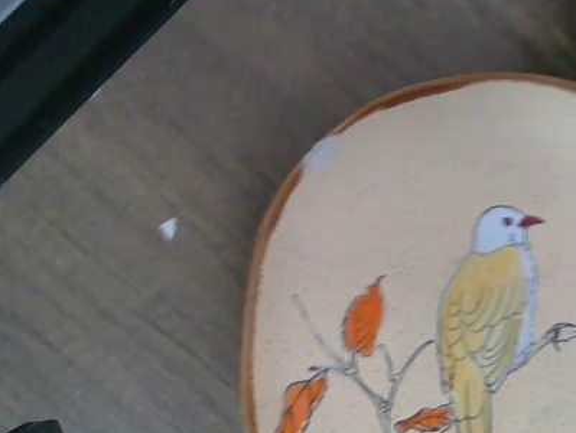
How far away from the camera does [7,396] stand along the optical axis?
0.20 metres

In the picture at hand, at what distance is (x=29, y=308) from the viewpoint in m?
0.20

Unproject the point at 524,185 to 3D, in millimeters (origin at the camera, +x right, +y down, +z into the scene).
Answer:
(90, -12, 209)

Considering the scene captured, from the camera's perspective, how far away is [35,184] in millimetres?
207

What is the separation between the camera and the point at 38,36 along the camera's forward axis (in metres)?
0.23

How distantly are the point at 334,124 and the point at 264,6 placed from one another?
0.05 m

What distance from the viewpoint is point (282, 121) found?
0.22 m

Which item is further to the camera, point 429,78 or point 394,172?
point 429,78

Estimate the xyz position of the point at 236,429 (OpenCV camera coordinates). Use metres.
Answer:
(-0.019, 0.078, 0.206)

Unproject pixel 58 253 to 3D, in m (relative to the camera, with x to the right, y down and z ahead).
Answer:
(-0.081, 0.013, 0.206)

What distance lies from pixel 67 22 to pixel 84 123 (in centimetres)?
4.6

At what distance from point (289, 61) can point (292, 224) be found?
0.220ft

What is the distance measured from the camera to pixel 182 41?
21.6 centimetres

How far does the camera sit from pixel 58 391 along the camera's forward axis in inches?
7.98

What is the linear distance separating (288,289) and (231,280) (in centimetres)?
2.7

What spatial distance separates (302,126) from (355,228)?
0.149 ft

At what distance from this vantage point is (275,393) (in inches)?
7.38

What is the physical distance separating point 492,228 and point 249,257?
92 mm

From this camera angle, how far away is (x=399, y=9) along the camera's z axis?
22.4cm
